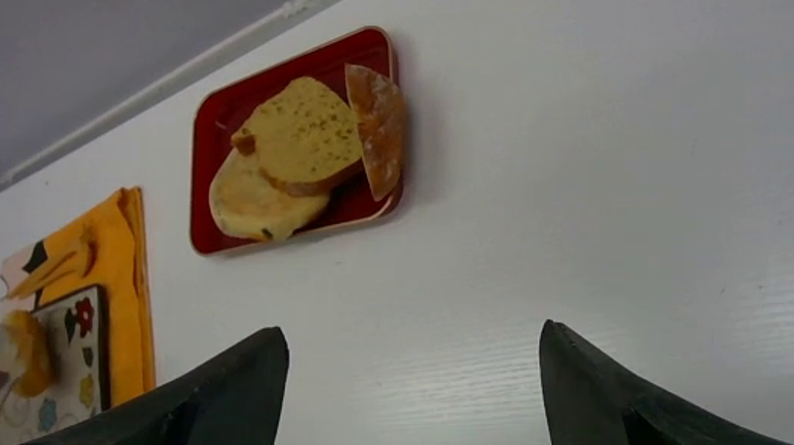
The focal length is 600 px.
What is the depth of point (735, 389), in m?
0.329
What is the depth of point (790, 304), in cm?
32.3
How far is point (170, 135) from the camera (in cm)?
63.6
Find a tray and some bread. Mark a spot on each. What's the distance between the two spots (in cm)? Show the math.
Tray: pixel (226, 108), depth ≈ 58.1 cm
Bread: pixel (378, 103), depth ≈ 42.0 cm
Gap in the image plane ≈ 16.7 cm
Depth gap = 58.1 - 42.0 = 16.1 cm
Distance = √(gap in the image plane² + depth gap²) = √(16.7² + 16.1²) = 23.2 cm
